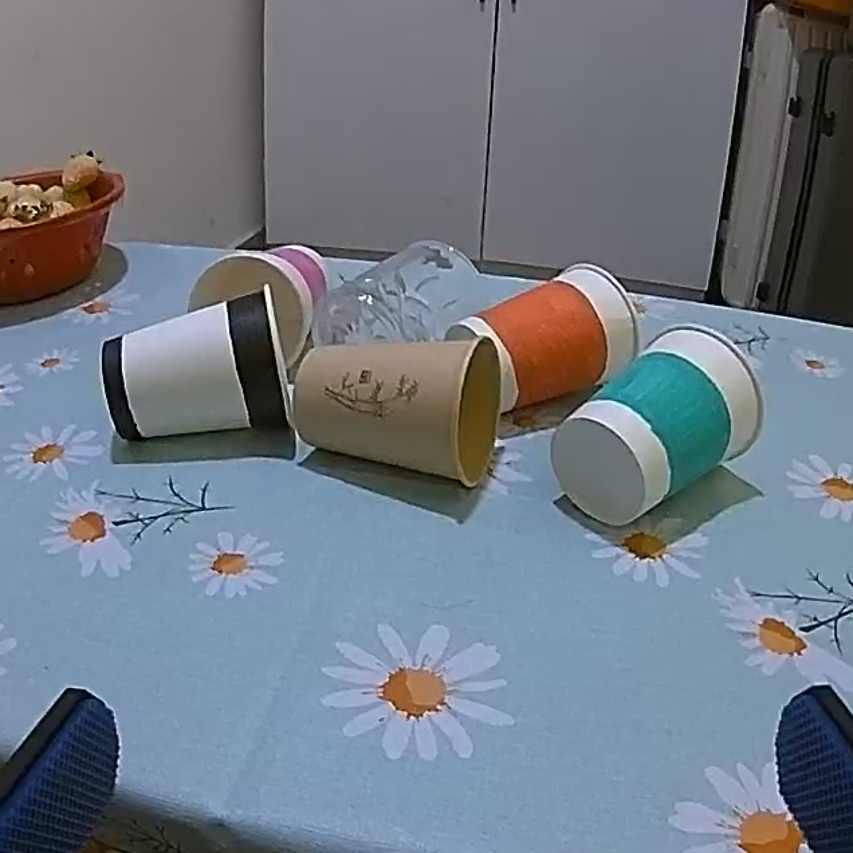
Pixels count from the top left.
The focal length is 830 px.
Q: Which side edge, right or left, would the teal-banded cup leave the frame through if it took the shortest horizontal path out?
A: right
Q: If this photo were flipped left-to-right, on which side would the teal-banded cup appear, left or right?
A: left
